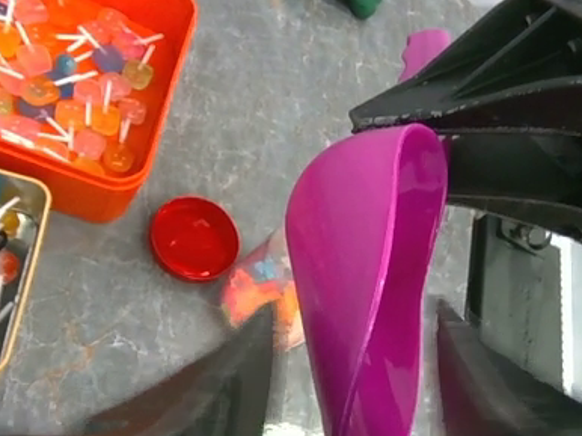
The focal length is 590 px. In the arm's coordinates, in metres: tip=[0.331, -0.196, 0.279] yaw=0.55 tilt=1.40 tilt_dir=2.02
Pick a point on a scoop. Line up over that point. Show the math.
Scoop: at (367, 285)
Spot straight below the gripper: (353, 314)
Offset right in the image ≈ -0.005 m, ignoring height (the point only appears right of the landing spot because of the viewpoint)
Offset up in the image ≈ 0.002 m
Image right, in the arm's axes = (cos(yaw), sin(yaw)) = (cos(0.55), sin(0.55)) = (0.853, 0.523)
Image up, in the arm's axes = (-sin(yaw), cos(yaw)) = (-0.523, 0.853)
Move = offset right * image right + offset up * image up = -0.005 * (0.853, 0.523) + 0.002 * (-0.523, 0.853) = (-0.005, -0.001) m
Goal = tip + move = (0.331, -0.196) + (-0.005, -0.001) = (0.326, -0.197) m
Length of the move = sqrt((-0.005)^2 + (-0.001)^2) = 0.005 m
Already lined up (within 0.02 m)? 0.005 < 0.02, so yes
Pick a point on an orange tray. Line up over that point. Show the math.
Orange tray: at (82, 186)
Spot straight below the gripper: (353, 314)
Offset right in the image ≈ -0.062 m
Offset up in the image ≈ 0.144 m
Image right, in the arm's axes = (cos(yaw), sin(yaw)) = (cos(0.55), sin(0.55)) = (0.853, 0.523)
Image up, in the arm's axes = (-sin(yaw), cos(yaw)) = (-0.523, 0.853)
Move = offset right * image right + offset up * image up = -0.062 * (0.853, 0.523) + 0.144 * (-0.523, 0.853) = (-0.128, 0.090) m
Goal = tip + move = (0.331, -0.196) + (-0.128, 0.090) = (0.203, -0.106) m
Length of the move = sqrt((-0.128)^2 + 0.090^2) = 0.156 m
Already lined up (within 0.02 m)? 0.156 >= 0.02, so no
